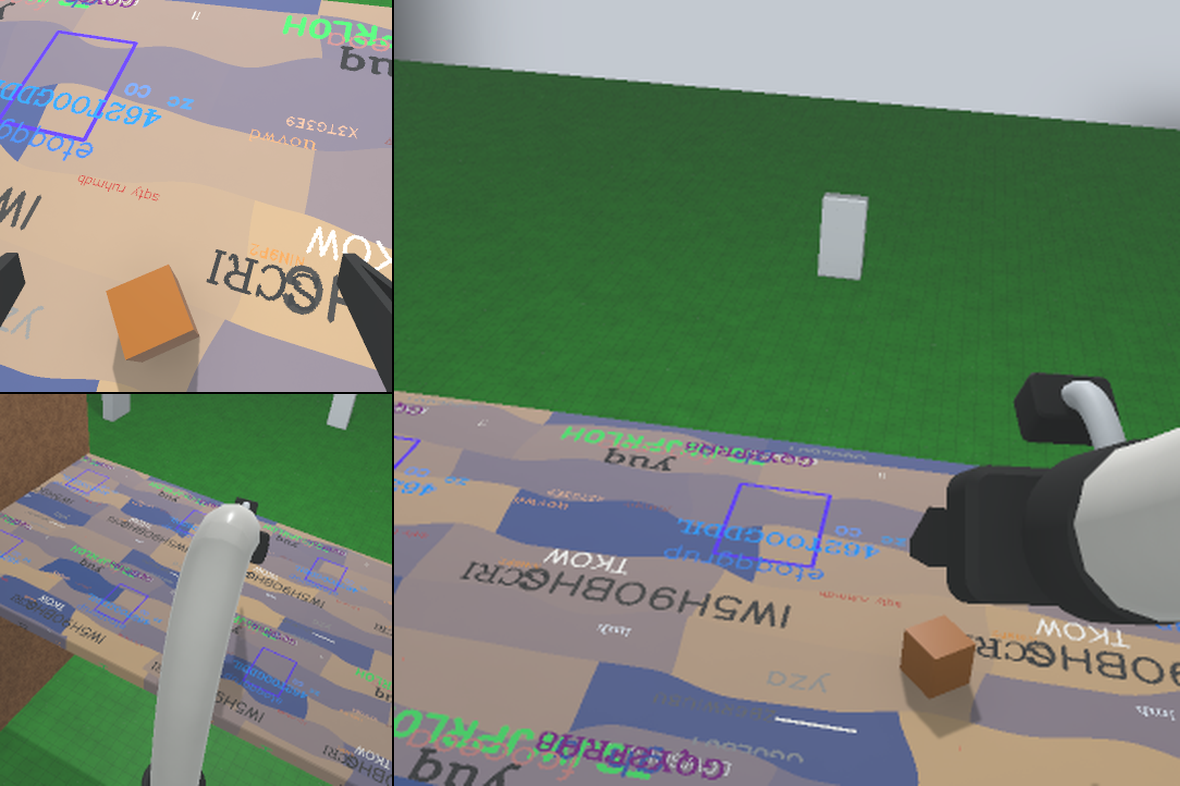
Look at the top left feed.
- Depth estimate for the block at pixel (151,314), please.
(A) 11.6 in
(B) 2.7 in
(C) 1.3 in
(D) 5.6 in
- (D) 5.6 in
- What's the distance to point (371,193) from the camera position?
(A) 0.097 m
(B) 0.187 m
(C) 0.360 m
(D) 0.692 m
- (B) 0.187 m
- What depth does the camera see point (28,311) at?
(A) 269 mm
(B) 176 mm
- (B) 176 mm
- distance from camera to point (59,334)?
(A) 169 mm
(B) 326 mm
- (A) 169 mm
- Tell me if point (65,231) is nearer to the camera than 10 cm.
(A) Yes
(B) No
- (B) No
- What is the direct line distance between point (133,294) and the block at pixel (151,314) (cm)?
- 1.2 cm
